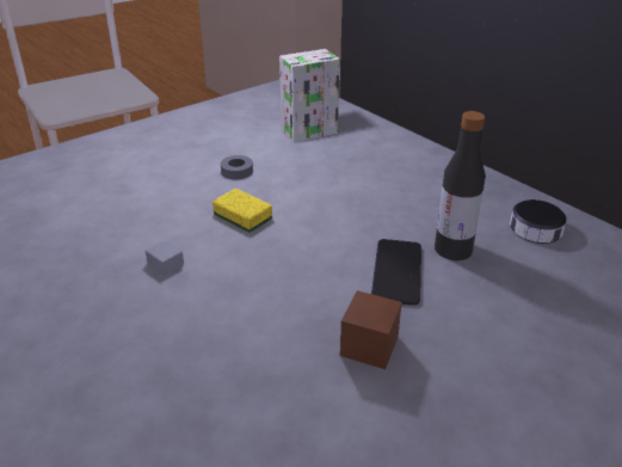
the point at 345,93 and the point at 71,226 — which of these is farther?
the point at 345,93

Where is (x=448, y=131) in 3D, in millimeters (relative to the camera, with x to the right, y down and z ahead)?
(333, -246, 1475)

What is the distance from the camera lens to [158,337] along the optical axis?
823 millimetres

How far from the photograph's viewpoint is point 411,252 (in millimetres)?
957

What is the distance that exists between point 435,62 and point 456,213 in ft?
2.109

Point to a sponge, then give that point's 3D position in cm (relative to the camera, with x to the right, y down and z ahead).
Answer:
[242,209], at (-11.1, -4.0, 101.8)

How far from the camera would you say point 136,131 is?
51.60 inches

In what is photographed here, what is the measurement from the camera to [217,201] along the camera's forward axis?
1.038 m

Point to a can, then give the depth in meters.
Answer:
(537, 221), 0.979 meters

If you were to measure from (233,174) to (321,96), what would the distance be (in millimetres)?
256

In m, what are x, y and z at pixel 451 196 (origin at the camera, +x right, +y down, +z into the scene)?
(0.206, -0.054, 0.894)

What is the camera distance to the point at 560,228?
38.42 inches

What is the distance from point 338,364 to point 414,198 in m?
0.415

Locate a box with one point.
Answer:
(309, 94)

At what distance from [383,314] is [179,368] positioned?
260 mm

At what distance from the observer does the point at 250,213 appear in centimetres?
100.9

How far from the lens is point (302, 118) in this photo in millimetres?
1249

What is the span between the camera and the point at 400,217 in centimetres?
104.9

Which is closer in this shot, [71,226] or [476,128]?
[476,128]
